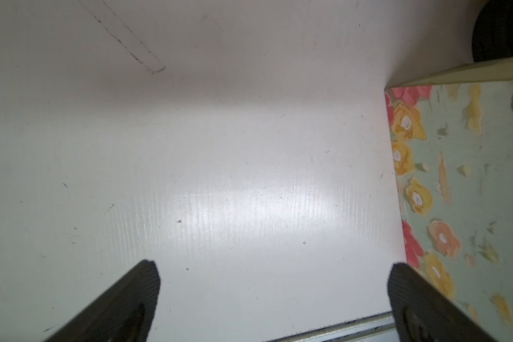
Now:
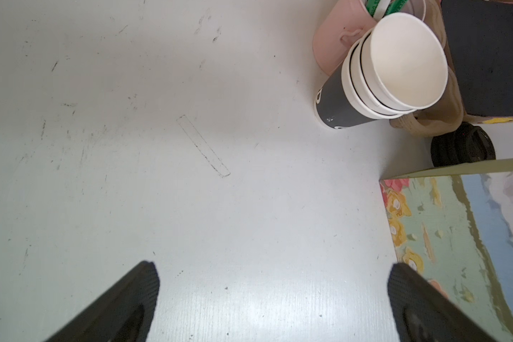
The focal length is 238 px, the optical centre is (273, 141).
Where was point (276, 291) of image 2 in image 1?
[248, 220]
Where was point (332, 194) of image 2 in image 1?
[326, 95]
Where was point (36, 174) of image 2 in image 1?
out of view
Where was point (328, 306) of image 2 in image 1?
[314, 233]
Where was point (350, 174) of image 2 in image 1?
[356, 65]
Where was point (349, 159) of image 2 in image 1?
[356, 42]
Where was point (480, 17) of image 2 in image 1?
out of view
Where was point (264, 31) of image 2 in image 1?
out of view
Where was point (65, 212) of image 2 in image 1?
out of view
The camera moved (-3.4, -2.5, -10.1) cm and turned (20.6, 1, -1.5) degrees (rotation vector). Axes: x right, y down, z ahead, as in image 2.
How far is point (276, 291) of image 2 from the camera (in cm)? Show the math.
In image 1: (248, 220)
Lens distortion: small, but non-square pixels can throw off triangulation
Estimated depth ≈ 28.6 cm
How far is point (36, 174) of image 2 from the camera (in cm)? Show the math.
In image 1: out of view, so can't triangulate
Estimated depth ≈ 24.3 cm
